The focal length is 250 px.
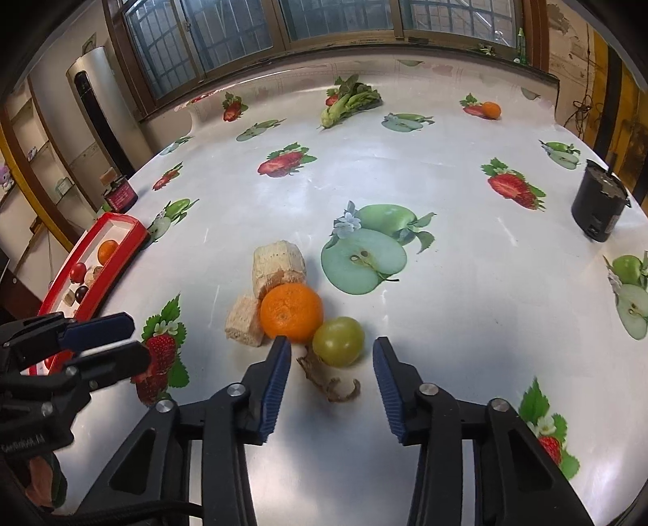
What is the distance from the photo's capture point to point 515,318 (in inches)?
4.92

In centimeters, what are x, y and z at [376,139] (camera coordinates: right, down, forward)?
(5.9, -17.6, 27.8)

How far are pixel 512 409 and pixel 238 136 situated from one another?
515 millimetres

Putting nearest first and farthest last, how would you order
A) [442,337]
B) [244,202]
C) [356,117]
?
[442,337], [244,202], [356,117]

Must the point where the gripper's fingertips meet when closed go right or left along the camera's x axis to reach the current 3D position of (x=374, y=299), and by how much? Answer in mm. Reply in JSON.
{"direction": "right", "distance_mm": 26}

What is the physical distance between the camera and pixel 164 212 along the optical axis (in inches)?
11.03

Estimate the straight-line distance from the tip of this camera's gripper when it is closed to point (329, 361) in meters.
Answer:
0.009

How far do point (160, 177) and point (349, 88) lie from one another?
15.73 inches

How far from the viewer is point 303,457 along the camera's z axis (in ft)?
0.34

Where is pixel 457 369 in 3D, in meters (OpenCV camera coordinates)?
(0.069, 0.050, 0.118)

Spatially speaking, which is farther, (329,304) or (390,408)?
(329,304)

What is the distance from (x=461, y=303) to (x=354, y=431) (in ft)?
0.32

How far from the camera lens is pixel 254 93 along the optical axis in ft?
1.42

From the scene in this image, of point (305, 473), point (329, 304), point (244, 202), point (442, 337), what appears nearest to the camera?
point (305, 473)

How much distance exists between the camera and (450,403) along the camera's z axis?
0.219ft

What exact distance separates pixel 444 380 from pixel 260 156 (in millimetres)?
335

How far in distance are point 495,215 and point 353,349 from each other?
0.17m

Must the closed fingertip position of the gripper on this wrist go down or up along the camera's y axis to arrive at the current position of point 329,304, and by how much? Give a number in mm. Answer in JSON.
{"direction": "up", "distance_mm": 20}

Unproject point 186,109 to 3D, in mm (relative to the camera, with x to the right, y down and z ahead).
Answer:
(-358, -423, 436)

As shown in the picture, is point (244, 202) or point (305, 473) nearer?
point (305, 473)

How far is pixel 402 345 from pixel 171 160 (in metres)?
0.58

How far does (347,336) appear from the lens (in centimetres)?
12.0

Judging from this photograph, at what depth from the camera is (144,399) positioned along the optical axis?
0.435ft

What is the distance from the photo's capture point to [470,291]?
14.3 cm

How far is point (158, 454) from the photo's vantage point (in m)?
0.04

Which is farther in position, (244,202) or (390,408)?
(244,202)

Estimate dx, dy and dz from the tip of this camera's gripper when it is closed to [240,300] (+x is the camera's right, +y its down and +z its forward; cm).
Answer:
(-5.6, -2.3, 1.5)
